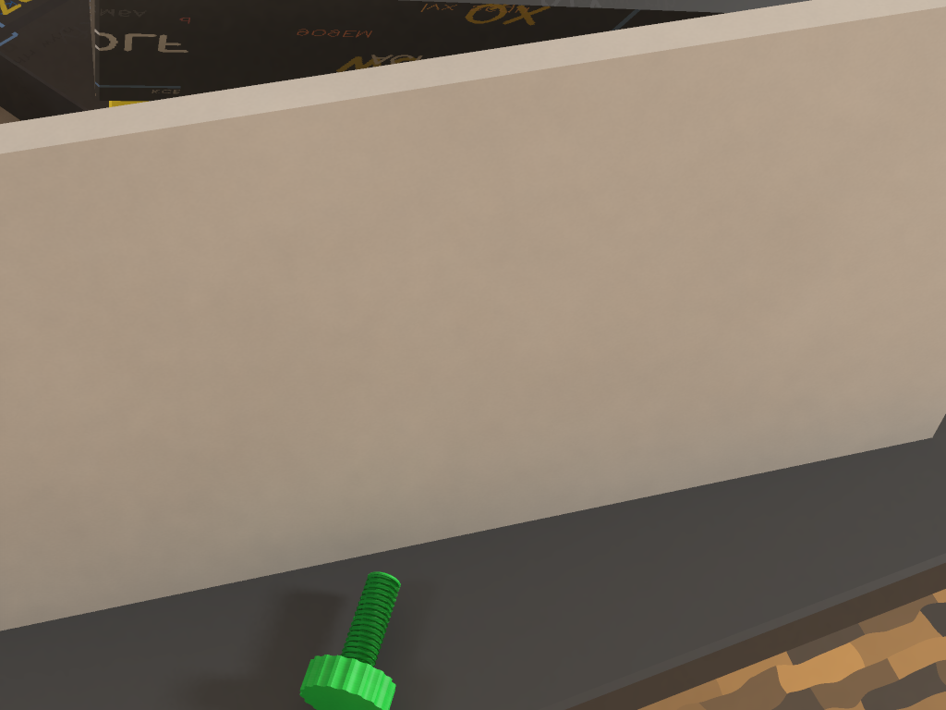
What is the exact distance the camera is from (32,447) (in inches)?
10.42

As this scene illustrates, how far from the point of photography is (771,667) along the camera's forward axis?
46.17 inches

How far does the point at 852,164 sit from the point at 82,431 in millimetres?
184

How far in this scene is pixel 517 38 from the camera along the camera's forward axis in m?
0.254

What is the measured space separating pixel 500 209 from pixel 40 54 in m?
0.262

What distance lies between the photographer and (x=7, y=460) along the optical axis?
10.48 inches

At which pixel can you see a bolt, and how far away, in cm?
[360, 652], 30.5 cm

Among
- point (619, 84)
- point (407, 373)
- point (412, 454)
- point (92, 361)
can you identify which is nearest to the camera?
point (619, 84)

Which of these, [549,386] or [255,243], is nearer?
[255,243]

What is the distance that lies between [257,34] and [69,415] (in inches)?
3.74

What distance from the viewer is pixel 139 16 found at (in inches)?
8.77

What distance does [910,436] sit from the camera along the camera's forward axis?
0.359 meters

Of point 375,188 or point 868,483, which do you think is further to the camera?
point 868,483

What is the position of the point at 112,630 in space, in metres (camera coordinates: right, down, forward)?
(-0.103, 0.079, 0.326)

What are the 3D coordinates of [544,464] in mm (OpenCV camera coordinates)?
(20, 31, 322)

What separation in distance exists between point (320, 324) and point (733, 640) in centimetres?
15.6

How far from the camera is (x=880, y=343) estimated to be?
1.024ft

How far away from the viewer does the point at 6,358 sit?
0.785ft
